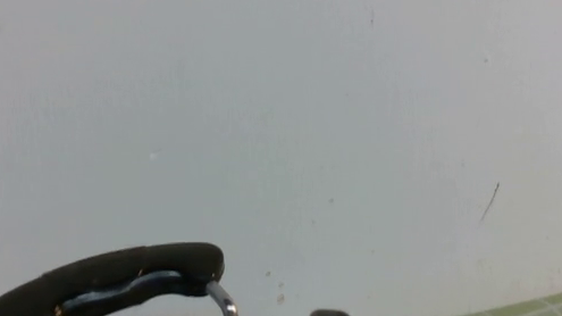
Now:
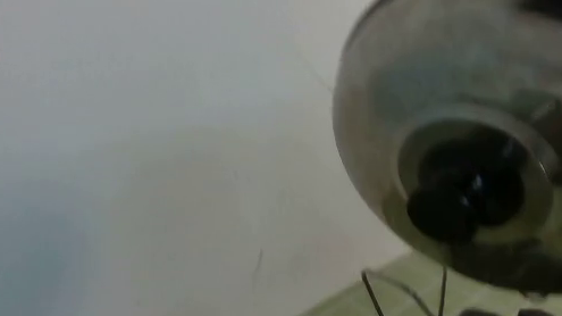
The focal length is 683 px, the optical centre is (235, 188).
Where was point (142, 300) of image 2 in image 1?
[336, 186]
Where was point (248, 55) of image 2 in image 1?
out of view
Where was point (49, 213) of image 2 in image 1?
[248, 22]
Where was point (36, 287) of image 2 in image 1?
[218, 118]
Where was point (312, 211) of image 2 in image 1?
out of view
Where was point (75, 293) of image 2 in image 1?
[260, 145]
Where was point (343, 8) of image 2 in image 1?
out of view
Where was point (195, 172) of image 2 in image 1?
[434, 30]
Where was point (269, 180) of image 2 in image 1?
[526, 76]
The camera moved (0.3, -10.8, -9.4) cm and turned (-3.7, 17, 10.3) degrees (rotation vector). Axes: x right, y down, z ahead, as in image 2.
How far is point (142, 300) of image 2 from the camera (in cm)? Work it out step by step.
Same point in image 1: (336, 186)
Lens distortion: small
Corrected for the turn = (336, 186) rotated by (3.7, -17, -10.3) degrees = (127, 142)
Parallax in y = 142 - 300 = -158 px
Pixels from centre = 142 - 188 = -46 px
Depth = (focal length · move down - pixels from centre · move ahead) / parallax = (683 · (-10.8) - (-46) · (-9.4)) / (-158) = (-7376.4 - 432.4) / (-158) = -7808.8 / (-158) = 49.4 cm
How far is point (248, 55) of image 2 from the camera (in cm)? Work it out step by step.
Same point in image 1: out of view, so can't triangulate
Depth ≈ 46.6 cm
